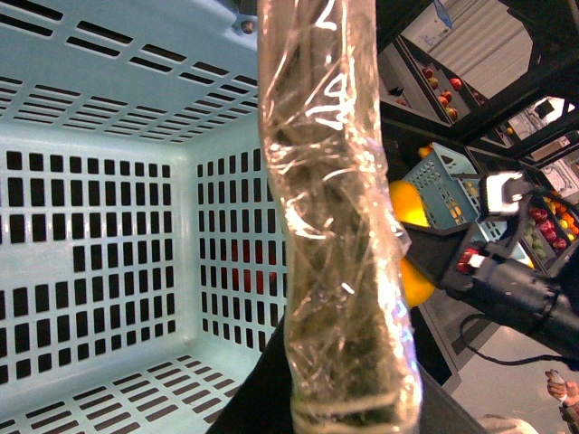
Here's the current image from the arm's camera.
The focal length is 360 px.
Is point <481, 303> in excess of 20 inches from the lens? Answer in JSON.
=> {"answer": false}
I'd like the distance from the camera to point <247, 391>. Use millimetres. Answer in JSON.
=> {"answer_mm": 62}
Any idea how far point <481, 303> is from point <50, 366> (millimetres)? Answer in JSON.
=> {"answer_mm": 341}
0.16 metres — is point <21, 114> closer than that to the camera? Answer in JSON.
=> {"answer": false}
